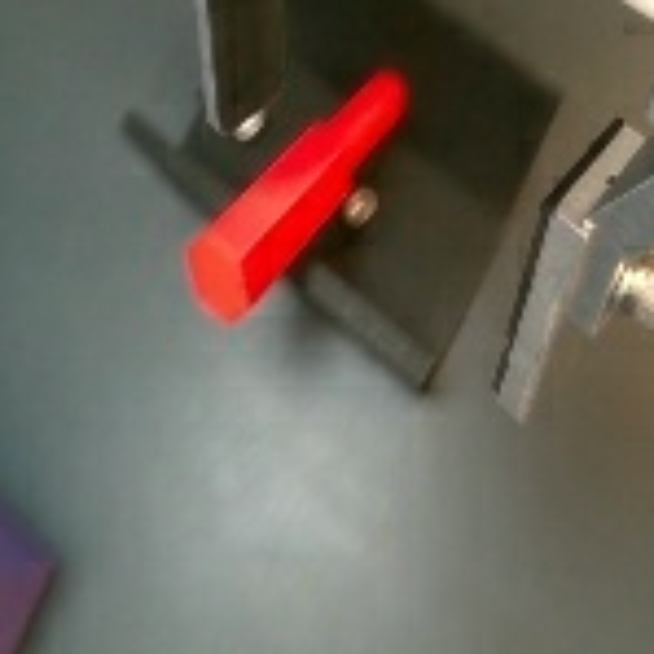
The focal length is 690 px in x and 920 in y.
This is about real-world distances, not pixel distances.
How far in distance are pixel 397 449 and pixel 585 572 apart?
0.244ft

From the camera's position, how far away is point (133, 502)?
268 mm

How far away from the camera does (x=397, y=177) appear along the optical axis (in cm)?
26.0

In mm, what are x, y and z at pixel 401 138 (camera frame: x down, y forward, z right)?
(-53, 261, 28)

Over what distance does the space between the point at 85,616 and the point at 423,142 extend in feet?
0.62

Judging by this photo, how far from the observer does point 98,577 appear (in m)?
0.27

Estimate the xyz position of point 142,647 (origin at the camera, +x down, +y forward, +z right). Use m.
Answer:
(0.092, 0.261, -0.071)

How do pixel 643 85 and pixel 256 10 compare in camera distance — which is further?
pixel 643 85

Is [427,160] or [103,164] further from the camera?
[103,164]

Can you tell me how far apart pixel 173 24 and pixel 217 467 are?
138mm

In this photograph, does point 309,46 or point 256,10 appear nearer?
point 256,10

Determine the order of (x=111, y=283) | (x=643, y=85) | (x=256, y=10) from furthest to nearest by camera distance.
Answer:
(x=111, y=283), (x=643, y=85), (x=256, y=10)

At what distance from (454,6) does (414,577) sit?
0.17 metres

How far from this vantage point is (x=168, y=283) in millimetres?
275

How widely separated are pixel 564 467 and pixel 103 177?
0.20m

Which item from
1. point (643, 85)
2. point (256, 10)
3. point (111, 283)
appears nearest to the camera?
point (256, 10)

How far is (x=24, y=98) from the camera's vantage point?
29.3cm

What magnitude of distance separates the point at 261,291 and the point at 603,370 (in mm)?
133

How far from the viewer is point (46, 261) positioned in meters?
0.28

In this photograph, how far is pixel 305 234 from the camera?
20.6 cm

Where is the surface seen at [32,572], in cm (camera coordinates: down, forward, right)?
(6.8, 25.1, -10.9)

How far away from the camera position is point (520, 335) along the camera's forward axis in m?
0.13

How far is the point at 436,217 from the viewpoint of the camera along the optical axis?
256 millimetres
